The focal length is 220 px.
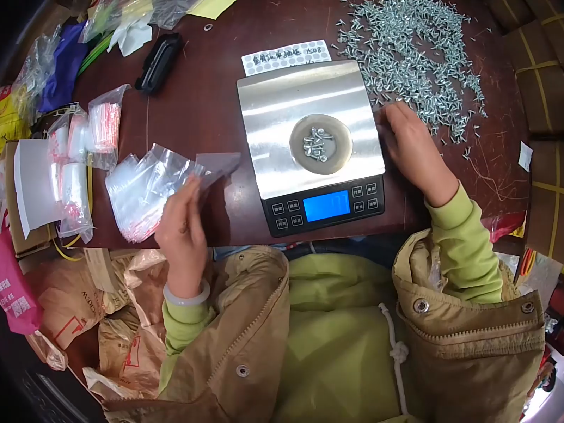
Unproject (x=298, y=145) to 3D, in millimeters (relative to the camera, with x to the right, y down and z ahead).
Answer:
(18, -74, 236)

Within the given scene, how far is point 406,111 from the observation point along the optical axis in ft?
0.70

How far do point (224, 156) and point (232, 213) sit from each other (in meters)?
0.08

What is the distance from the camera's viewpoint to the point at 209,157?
0.29 m

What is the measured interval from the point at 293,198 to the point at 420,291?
18.5 centimetres

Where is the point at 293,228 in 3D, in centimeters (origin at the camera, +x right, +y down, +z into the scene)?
(1.6, 2.4, 29.3)

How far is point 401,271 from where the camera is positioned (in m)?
0.20

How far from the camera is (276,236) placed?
0.987ft

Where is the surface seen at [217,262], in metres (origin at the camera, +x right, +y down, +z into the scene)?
(-0.133, 0.104, 0.420)

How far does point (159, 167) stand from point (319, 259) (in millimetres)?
282

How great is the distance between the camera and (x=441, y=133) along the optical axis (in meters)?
0.26

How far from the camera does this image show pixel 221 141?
0.28 metres

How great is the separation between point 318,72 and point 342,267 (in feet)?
2.46

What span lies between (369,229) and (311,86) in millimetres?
755

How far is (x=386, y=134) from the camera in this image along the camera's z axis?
0.807 feet

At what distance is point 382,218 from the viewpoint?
0.959 ft

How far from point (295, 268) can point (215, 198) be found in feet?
0.51

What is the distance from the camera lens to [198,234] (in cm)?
24.5
